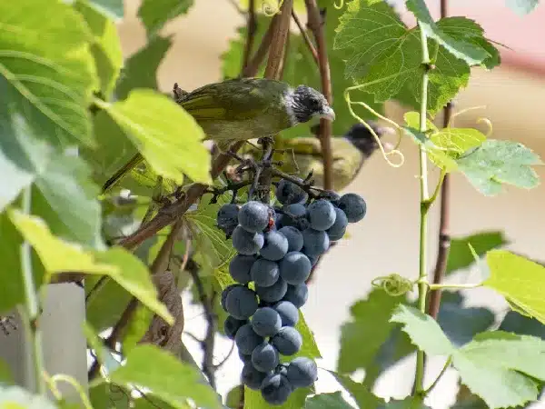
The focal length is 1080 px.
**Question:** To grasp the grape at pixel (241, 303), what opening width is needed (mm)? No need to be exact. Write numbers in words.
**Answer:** twenty-two millimetres

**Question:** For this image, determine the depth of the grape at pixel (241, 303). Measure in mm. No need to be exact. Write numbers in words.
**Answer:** seven hundred forty-six millimetres

